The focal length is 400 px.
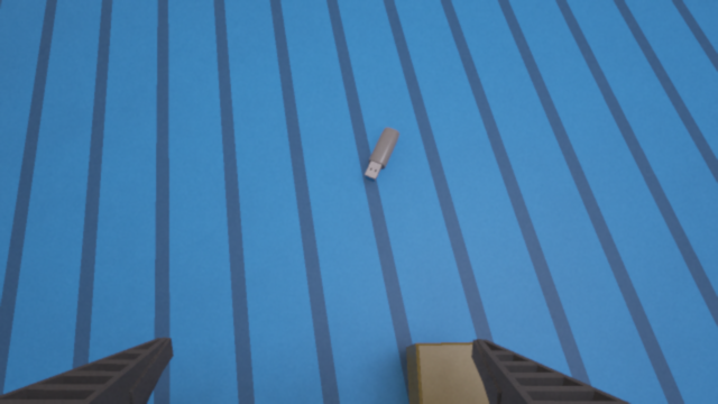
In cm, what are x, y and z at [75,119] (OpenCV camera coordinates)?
(-22.0, -6.4, 31.3)

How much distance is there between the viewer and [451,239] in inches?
10.73

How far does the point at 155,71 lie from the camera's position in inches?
12.96

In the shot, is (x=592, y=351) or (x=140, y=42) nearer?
(x=592, y=351)

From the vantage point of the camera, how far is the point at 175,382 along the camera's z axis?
24.1 centimetres

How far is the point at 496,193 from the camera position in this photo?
0.285 m

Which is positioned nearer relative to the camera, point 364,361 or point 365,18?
point 364,361

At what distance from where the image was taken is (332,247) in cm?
27.1

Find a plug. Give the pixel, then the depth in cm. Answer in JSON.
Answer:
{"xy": [381, 153], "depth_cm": 28.7}

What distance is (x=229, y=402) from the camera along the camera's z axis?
237 mm

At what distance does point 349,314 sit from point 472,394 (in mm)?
90

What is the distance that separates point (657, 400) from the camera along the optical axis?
0.769ft

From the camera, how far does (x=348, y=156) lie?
0.297m

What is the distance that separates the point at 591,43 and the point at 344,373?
32.3 cm

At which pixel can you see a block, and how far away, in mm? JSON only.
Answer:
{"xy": [443, 374], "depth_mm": 193}

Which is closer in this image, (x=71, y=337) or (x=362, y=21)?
(x=71, y=337)

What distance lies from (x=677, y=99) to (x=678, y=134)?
0.032 metres

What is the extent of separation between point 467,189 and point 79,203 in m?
0.276

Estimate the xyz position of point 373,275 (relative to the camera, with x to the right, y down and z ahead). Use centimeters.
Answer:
(0.9, 4.8, 26.4)
